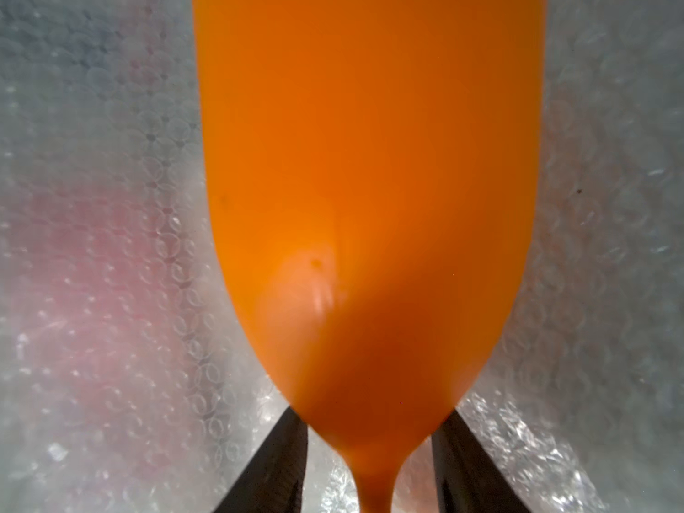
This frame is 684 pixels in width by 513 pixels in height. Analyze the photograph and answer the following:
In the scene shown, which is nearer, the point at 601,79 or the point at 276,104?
the point at 276,104

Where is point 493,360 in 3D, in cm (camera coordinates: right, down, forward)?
(5.4, 3.5, 10.7)

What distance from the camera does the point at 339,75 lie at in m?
0.05

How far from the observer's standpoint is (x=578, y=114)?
8.9 cm

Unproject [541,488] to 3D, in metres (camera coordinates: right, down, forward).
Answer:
(0.067, 0.072, 0.100)

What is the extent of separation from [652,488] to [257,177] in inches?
5.26

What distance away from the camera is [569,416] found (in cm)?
9.5

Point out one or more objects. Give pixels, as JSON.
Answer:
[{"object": "orange goblet", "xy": [367, 166]}]

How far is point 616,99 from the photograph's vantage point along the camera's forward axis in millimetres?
84

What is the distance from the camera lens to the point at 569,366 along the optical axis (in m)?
0.10

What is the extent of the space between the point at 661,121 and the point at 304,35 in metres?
0.10

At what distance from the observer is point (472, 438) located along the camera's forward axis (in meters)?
0.08

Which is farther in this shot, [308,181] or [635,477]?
[635,477]

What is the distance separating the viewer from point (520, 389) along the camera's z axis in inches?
4.06

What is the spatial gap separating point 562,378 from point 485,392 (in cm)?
2.5

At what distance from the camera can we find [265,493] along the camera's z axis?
0.211ft

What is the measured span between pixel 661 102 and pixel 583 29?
0.03 metres
